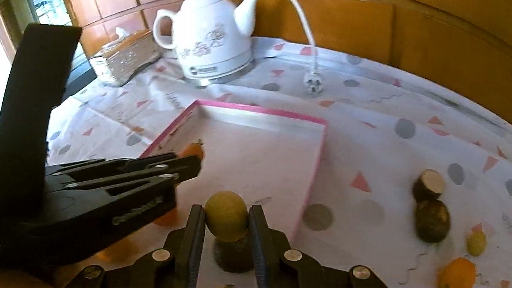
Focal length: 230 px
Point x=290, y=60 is 0.0 inches above the table.
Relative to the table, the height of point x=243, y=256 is 1.0 inches.
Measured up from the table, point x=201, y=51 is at 2.6 inches.
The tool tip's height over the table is 3.1 inches.
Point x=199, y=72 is 0.9 inches above the table.
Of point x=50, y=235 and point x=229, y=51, point x=50, y=235 is higher.
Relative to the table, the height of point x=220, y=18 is 4.5 inches.
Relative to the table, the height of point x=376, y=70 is 0.6 inches.
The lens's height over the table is 7.6 inches.
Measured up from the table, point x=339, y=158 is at 0.0 inches.
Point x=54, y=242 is 5.6 inches above the table.
